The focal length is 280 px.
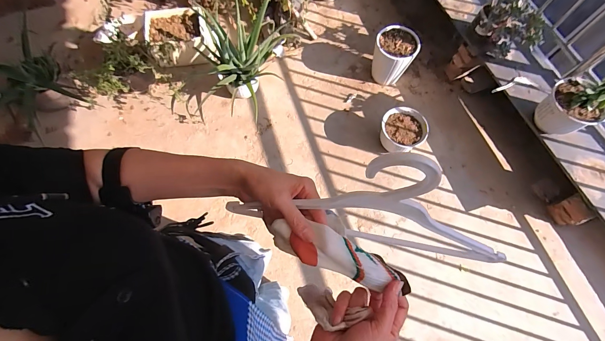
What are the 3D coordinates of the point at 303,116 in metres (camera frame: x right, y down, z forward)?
(0.004, -0.333, 1.728)

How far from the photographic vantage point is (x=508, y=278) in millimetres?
1371

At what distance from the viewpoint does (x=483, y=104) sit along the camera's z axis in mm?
1658

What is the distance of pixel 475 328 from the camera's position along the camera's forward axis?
1269 millimetres

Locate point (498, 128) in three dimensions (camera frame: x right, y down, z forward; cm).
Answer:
(113.4, -24.1, 162.1)

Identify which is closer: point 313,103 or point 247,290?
point 247,290

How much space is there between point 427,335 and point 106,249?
4.736 feet

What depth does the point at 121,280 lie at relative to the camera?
0.213 m

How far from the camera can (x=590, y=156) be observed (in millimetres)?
1299

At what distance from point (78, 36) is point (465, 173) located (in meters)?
2.773

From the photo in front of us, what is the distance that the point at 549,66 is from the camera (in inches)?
57.53

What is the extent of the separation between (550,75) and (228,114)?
179.6cm

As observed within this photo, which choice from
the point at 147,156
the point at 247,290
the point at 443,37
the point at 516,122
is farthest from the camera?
the point at 443,37

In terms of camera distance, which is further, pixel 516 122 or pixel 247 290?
pixel 516 122

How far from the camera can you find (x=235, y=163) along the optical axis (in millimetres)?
370

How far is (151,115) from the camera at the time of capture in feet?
5.830

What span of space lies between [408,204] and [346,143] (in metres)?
1.342

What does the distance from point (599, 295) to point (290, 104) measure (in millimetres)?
1893

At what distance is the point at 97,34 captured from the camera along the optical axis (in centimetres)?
200.8

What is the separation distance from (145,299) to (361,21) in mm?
2212

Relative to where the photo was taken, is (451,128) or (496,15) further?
(451,128)

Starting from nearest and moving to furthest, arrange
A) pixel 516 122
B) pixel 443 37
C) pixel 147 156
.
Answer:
pixel 147 156, pixel 516 122, pixel 443 37

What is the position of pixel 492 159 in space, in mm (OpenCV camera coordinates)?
(1093, -60, 1616)
